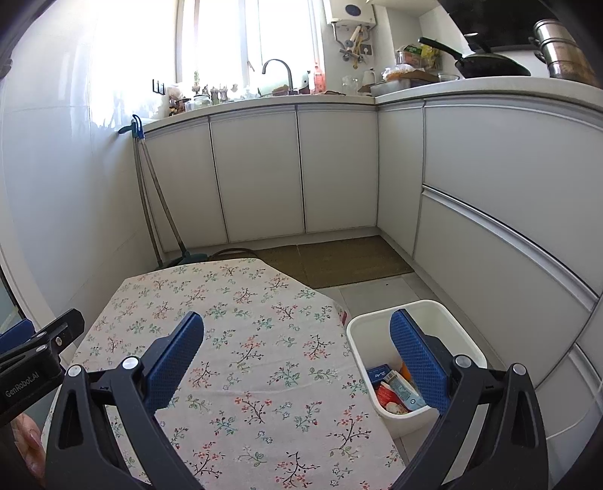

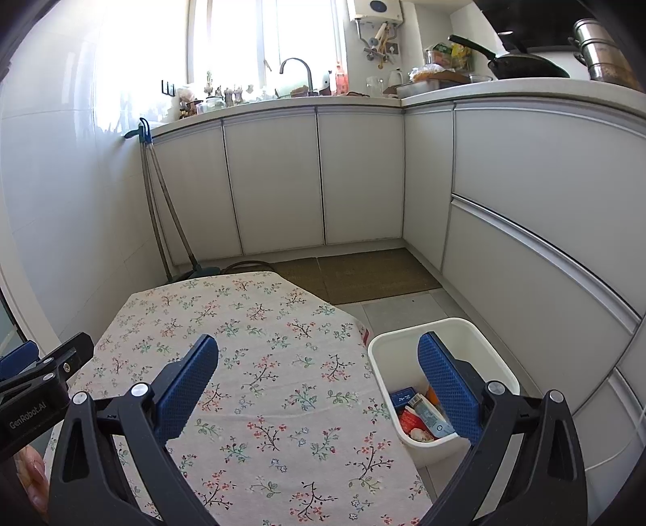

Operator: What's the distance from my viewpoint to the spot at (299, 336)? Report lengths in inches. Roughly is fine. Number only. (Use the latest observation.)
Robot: 17
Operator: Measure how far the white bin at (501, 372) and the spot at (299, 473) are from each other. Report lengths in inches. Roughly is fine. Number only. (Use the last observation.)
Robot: 14
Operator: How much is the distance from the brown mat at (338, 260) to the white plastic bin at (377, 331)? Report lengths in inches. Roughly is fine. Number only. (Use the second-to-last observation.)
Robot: 27
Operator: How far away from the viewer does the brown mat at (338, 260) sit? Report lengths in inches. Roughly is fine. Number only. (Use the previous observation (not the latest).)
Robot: 44
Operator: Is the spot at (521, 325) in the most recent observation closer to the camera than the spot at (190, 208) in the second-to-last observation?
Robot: Yes.
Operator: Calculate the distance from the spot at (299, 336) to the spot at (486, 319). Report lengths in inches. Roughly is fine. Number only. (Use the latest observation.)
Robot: 23
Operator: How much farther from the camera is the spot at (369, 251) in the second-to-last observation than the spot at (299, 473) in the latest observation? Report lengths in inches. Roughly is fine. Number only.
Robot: 37
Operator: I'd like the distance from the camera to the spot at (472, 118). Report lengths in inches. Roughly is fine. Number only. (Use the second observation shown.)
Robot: 21
